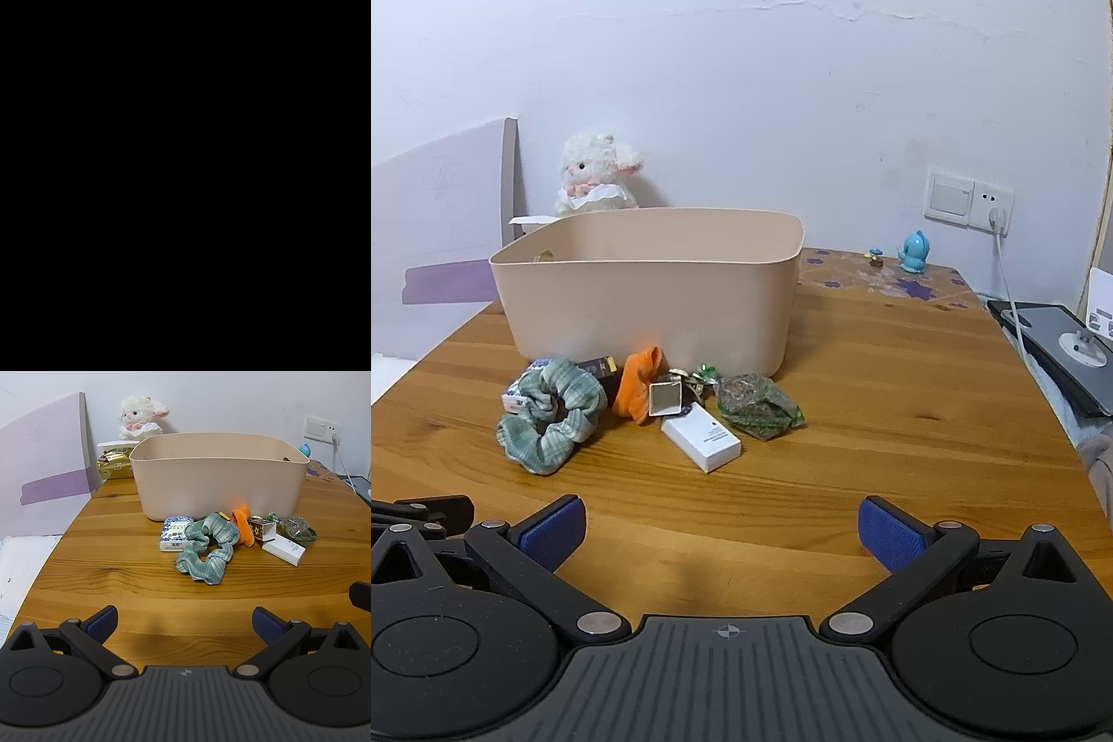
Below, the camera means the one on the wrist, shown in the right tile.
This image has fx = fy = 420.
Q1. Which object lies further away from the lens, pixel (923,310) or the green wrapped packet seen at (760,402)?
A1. pixel (923,310)

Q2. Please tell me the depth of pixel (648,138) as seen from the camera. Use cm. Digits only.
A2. 69.9

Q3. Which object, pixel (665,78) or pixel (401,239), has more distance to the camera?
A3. pixel (401,239)

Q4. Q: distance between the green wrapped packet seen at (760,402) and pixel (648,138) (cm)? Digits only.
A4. 62.2

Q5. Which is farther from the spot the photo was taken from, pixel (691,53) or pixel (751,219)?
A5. pixel (691,53)

